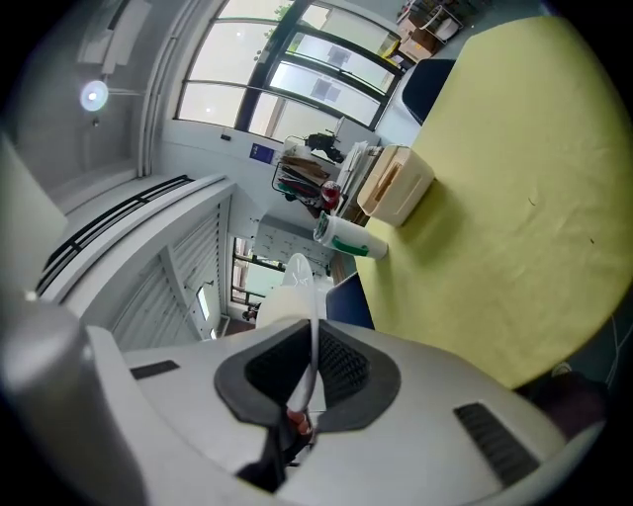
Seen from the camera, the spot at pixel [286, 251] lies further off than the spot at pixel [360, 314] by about 2.90 m.
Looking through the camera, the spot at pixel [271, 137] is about 2.61 m away.
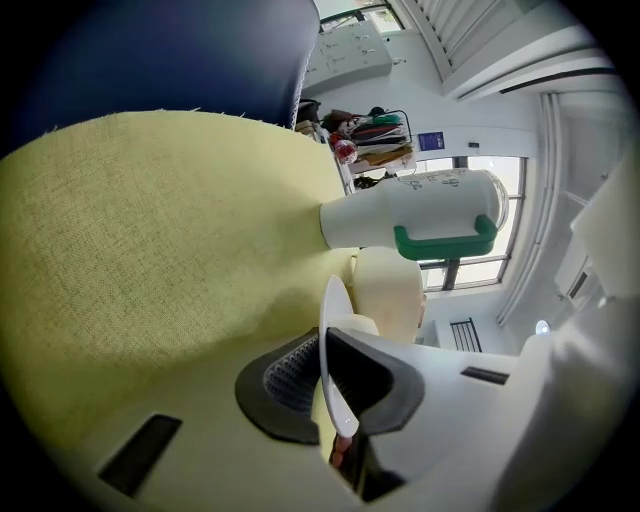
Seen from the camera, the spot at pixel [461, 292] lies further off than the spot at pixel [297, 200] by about 3.30 m.
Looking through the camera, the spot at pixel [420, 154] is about 2.07 m away.
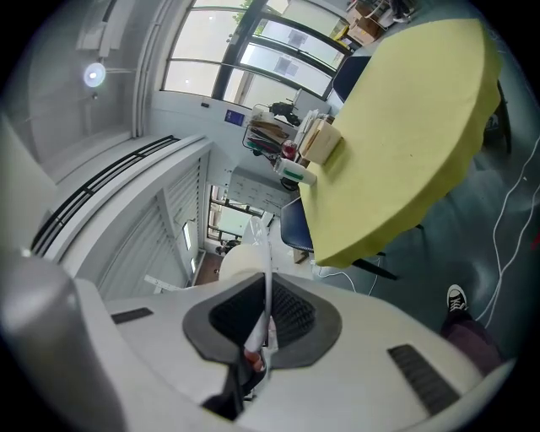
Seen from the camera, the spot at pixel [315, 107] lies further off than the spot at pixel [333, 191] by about 1.67 m.
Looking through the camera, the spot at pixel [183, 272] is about 4.32 m away.
